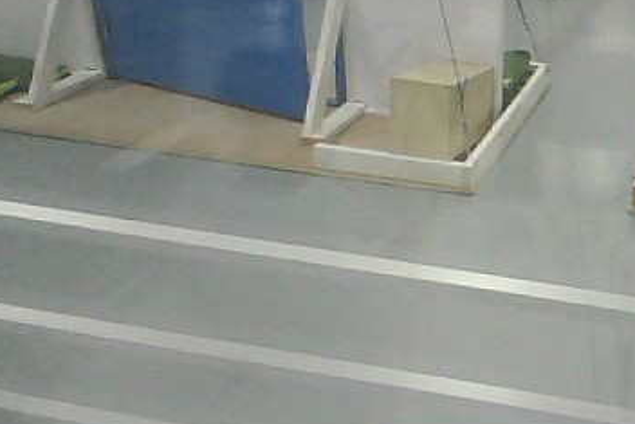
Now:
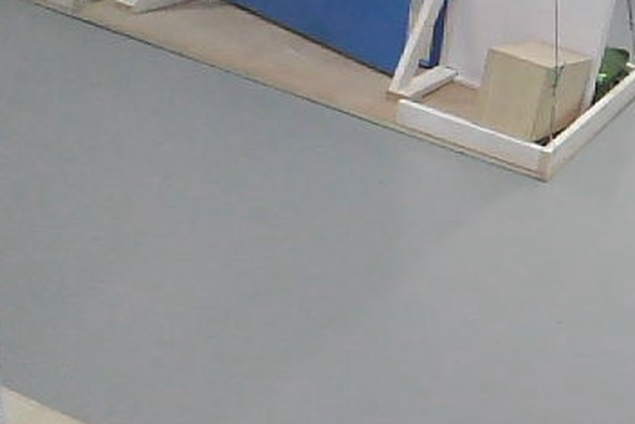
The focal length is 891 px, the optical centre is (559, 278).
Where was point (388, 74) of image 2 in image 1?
[299, 120]
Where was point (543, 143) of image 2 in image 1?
[462, 159]
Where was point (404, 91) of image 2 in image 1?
[318, 134]
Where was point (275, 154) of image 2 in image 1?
[202, 223]
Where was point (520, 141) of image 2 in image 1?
[439, 161]
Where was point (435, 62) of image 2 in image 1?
[343, 99]
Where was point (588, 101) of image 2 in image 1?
[499, 109]
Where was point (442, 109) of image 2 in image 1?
[358, 144]
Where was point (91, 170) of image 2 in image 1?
[23, 277]
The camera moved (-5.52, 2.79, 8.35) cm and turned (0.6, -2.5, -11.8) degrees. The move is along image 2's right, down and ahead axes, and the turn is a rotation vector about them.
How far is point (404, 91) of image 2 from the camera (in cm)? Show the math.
Same point in image 1: (318, 134)
Lens distortion: small
Corrected for the turn = (318, 134) rotated by (-0.6, 2.5, 11.8) degrees = (392, 103)
Disparity in x = 392 − 404 = -12 px
Pixels from centre = 392 − 559 = -167 px
Depth = (focal length × move right − pixels from centre × move ahead) / disparity = (891 × (-5.52) − (-167) × 8.35) / (-12) = (-4918.32 − (-1394.45)) / (-12) = -3523.87 / (-12) = 293.7 cm
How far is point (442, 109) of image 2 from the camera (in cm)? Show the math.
Same point in image 1: (358, 144)
Lens distortion: small
Corrected for the turn = (358, 144) rotated by (-0.6, 2.5, 11.8) degrees = (429, 121)
Disparity in x = 429 − 442 = -13 px
Pixels from centre = 429 − 559 = -130 px
Depth = (focal length × move right − pixels from centre × move ahead) / disparity = (891 × (-5.52) − (-130) × 8.35) / (-13) = (-4918.32 − (-1085.5)) / (-13) = -3832.82 / (-13) = 294.8 cm
